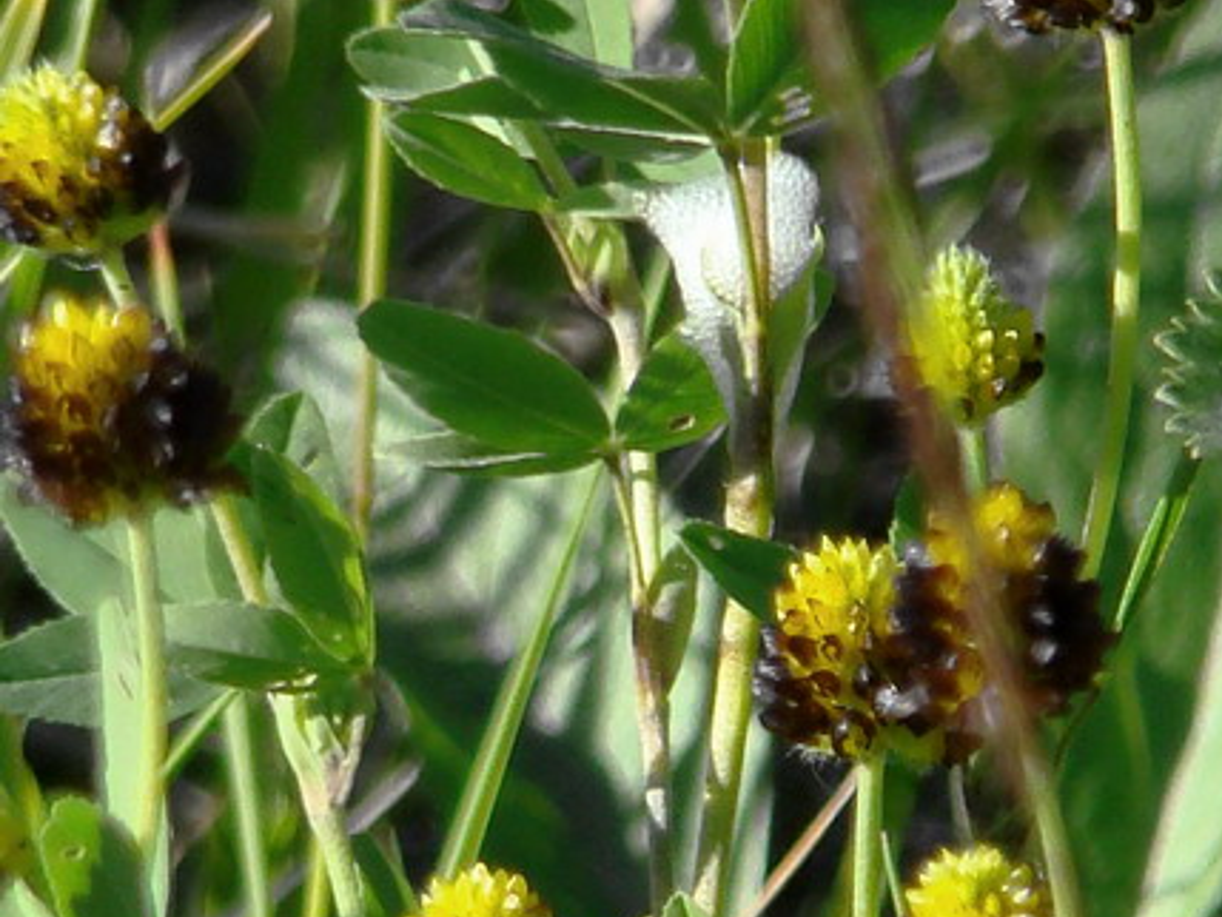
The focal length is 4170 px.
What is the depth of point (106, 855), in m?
0.23
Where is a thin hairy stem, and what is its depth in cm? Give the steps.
Location: (1118, 303)
Endpoints: (1095, 570), (1123, 35)
Size in the image = sqrt((1123 - 1095)**2 + (570 - 35)**2) = 536 px
Actual size ~ 3.1 cm
Distance = focal length * actual size / size in the image = 4170 * 3.1 / 536 = 24.1 cm
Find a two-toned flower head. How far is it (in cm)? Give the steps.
Location: (1015, 590)
Endpoints: (932, 519), (1081, 690)
Size in the image = sqrt((1081 - 932)**2 + (690 - 519)**2) = 227 px
Actual size ~ 1.2 cm
Distance = focal length * actual size / size in the image = 4170 * 1.2 / 227 = 22.0 cm
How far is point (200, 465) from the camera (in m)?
0.24
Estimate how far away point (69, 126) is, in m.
0.25
